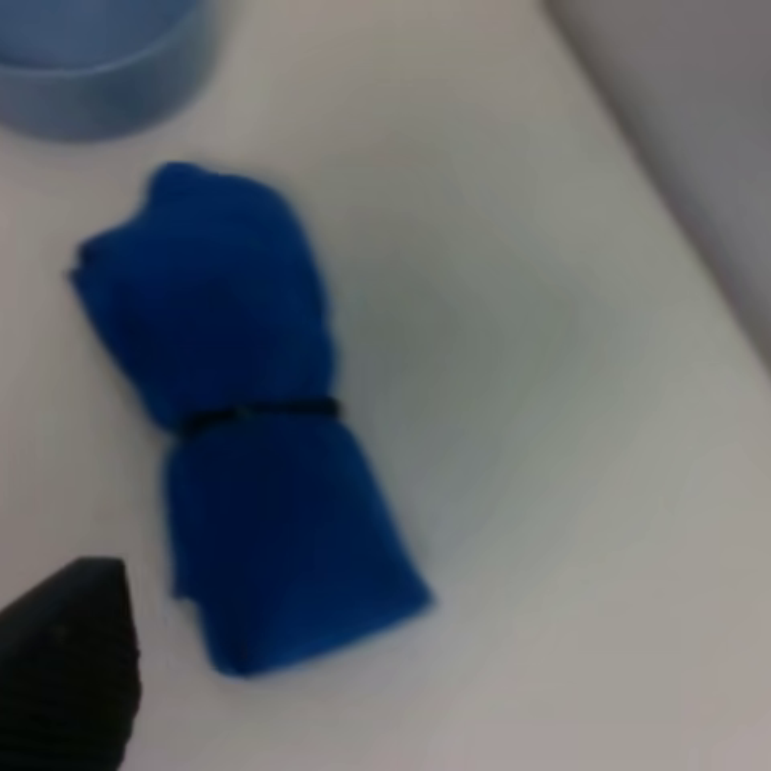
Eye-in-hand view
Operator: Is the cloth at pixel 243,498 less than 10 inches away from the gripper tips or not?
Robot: yes
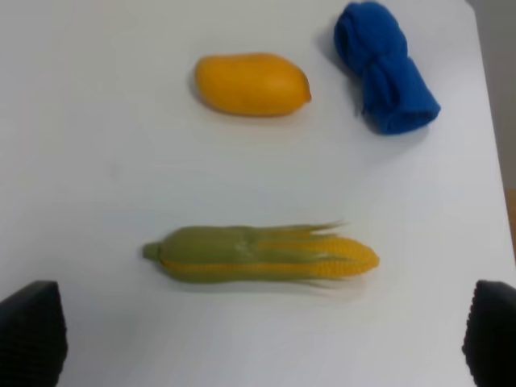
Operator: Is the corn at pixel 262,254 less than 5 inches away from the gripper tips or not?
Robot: no
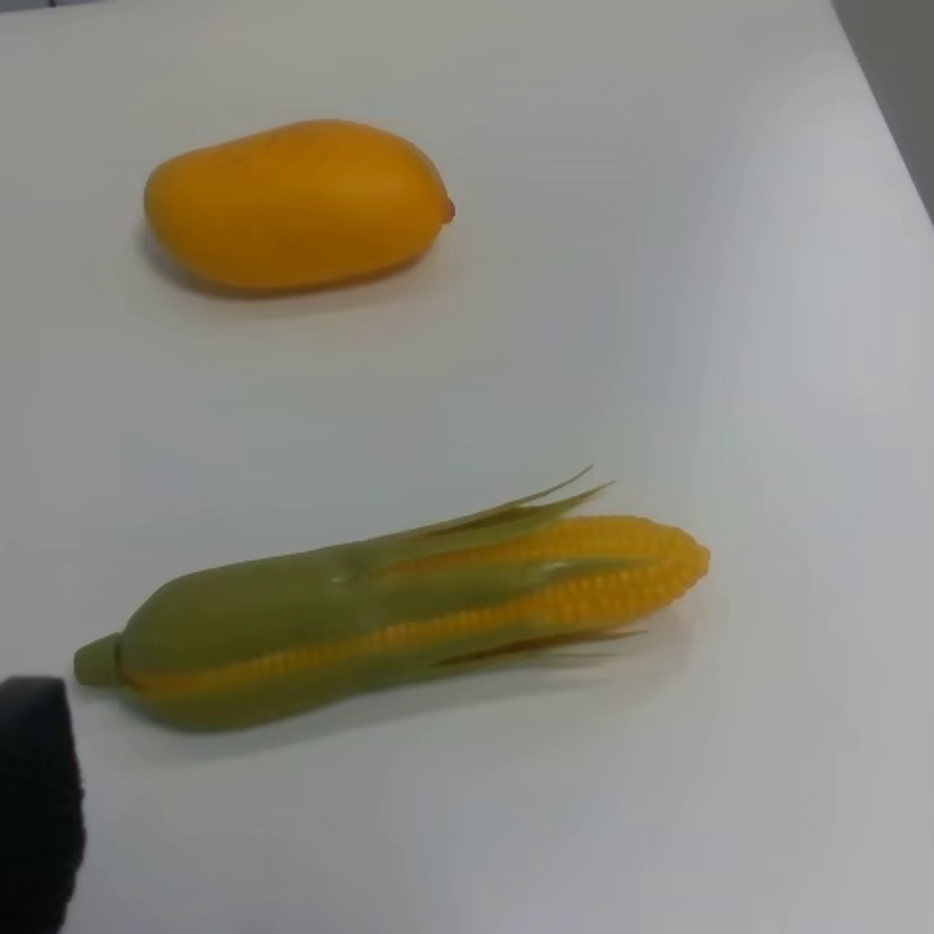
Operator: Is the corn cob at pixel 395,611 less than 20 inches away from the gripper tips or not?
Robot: yes
